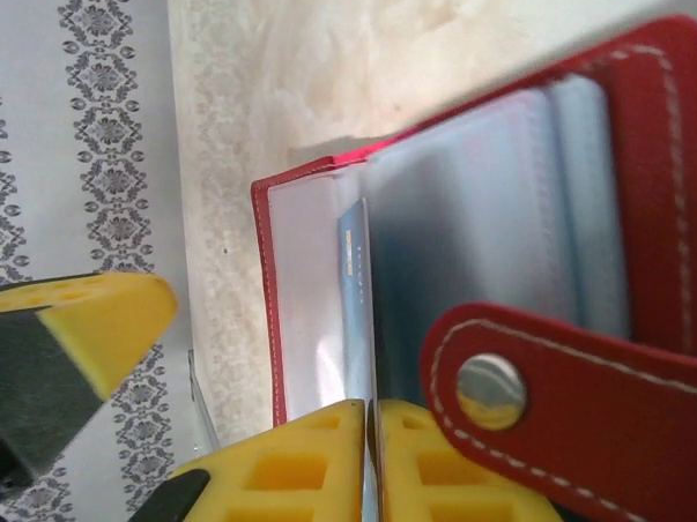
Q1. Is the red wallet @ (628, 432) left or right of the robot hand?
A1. Right, I think.

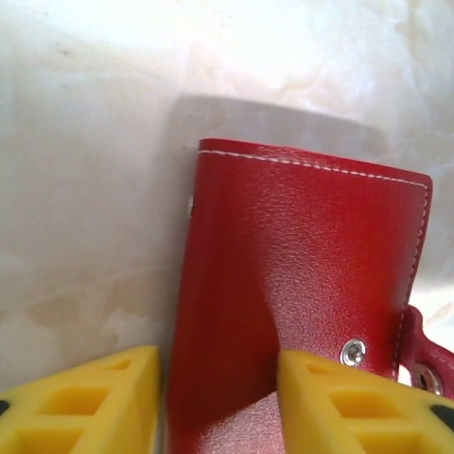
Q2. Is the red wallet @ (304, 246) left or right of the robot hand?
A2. Right, I think.

